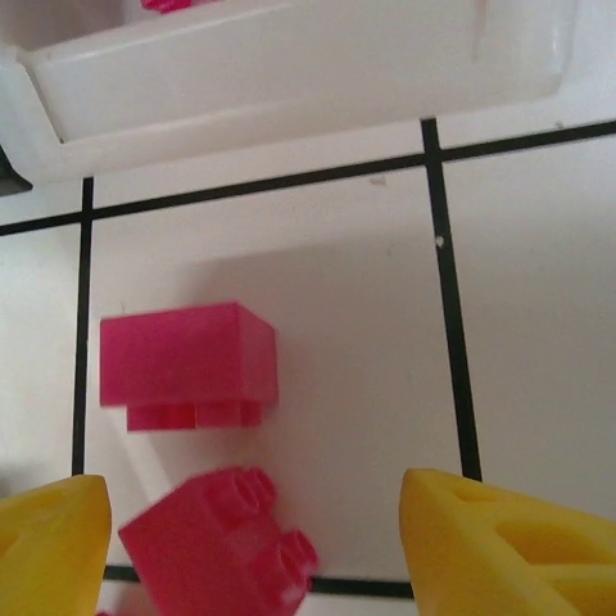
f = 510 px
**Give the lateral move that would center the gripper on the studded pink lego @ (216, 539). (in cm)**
left by 0.7 centimetres

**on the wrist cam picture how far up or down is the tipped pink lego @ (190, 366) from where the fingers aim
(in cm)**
up by 1.8 centimetres

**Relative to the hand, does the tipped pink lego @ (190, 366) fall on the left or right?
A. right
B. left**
B

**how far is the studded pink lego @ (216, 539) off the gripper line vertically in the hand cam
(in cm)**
down by 0.6 centimetres

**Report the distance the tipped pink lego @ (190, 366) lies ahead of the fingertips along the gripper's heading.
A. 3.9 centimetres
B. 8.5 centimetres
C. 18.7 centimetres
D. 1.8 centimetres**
D

